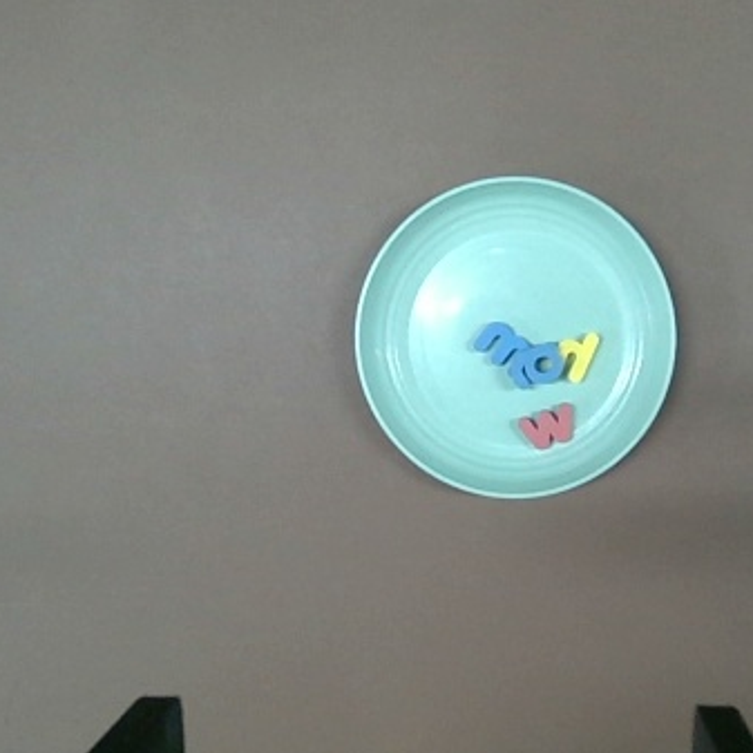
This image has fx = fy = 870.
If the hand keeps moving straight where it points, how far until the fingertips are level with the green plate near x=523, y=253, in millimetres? 403 millimetres
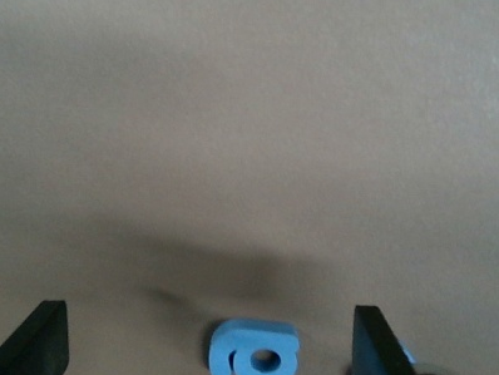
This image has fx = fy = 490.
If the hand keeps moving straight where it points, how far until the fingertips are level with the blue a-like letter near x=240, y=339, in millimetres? 14 millimetres
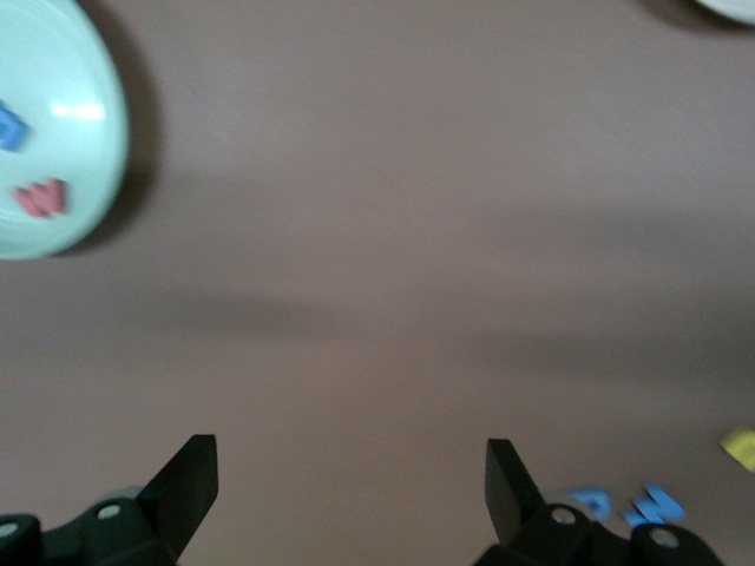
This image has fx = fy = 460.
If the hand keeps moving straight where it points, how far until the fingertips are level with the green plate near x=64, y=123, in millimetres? 167 millimetres
